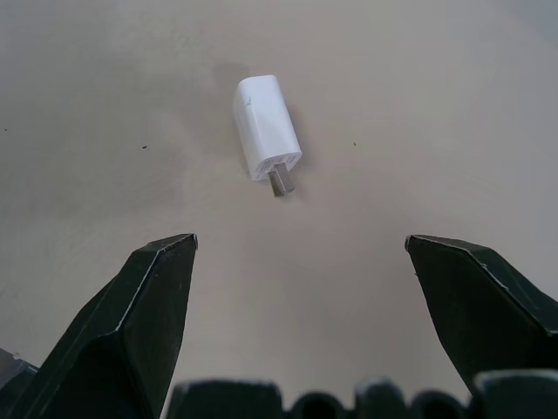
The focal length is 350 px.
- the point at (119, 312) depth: 6.1 cm
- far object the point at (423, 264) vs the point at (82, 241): The point at (82, 241)
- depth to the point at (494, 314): 6.7 cm
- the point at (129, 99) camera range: 20.6 cm
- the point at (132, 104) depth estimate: 20.6 cm
